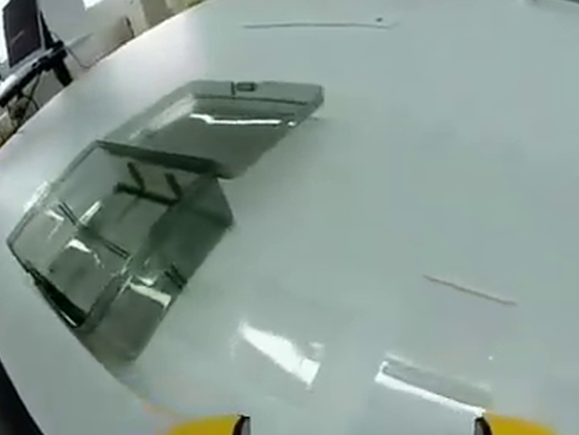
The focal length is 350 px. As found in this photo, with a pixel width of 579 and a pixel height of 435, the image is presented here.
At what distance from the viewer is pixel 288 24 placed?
1.729ft

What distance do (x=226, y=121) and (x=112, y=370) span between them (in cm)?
19.9

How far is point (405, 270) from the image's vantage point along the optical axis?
0.173m

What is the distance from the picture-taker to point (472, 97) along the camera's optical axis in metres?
0.275

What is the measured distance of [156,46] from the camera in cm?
67.0

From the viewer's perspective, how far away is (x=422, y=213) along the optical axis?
19.7 centimetres

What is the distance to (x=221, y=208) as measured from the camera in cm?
21.1

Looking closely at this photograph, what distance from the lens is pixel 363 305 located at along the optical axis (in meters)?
0.165

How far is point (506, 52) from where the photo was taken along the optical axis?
341mm

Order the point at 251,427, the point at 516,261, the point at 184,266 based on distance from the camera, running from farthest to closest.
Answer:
the point at 184,266 → the point at 516,261 → the point at 251,427

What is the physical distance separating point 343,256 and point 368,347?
0.178 feet

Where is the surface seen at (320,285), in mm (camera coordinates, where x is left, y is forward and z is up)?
(-16, 180, -35)

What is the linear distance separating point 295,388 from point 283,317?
3.9 cm

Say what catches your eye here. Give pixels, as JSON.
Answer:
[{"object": "clear plastic box", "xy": [112, 231]}, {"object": "flat clear sheet", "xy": [439, 424]}]

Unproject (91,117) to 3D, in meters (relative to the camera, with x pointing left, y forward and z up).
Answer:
(0.308, 0.464, 0.158)

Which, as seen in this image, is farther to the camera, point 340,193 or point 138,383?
point 340,193

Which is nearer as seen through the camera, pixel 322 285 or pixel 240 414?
pixel 240 414

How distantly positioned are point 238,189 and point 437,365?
174mm
